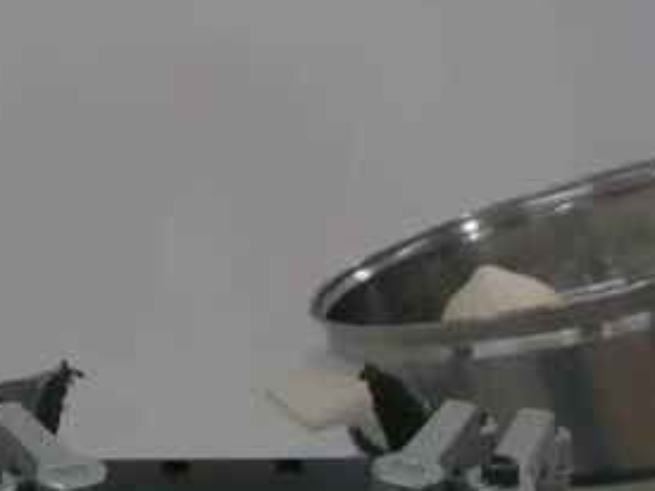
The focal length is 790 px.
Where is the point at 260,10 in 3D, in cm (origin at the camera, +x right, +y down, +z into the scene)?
(-6.1, -21.2, 70.2)

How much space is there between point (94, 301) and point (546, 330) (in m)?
0.44

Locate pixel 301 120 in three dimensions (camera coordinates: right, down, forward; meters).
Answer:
(-0.025, -0.114, 0.719)

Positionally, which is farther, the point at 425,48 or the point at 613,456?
the point at 425,48

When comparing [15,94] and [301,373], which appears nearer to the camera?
[301,373]

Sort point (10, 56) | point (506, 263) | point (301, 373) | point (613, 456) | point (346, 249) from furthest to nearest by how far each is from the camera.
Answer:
1. point (346, 249)
2. point (10, 56)
3. point (506, 263)
4. point (301, 373)
5. point (613, 456)

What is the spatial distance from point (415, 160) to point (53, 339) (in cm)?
36.9

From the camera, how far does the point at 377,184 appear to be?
2.443ft

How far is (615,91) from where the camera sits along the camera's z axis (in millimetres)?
816

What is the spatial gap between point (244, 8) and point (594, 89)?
0.35m

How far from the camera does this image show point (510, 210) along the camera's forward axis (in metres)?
0.57

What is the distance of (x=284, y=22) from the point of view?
2.326ft

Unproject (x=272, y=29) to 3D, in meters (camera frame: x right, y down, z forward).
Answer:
(-0.050, -0.195, 0.706)

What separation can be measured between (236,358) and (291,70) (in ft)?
0.87

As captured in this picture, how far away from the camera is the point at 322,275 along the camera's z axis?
28.87 inches

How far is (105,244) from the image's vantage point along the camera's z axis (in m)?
0.67

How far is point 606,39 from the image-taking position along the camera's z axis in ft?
2.66

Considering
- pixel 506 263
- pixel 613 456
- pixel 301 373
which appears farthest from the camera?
pixel 506 263

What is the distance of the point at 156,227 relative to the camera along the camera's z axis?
26.86 inches

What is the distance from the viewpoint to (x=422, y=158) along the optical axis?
75.7 centimetres

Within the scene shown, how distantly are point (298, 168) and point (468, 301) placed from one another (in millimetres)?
269

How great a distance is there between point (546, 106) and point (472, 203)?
4.74 inches
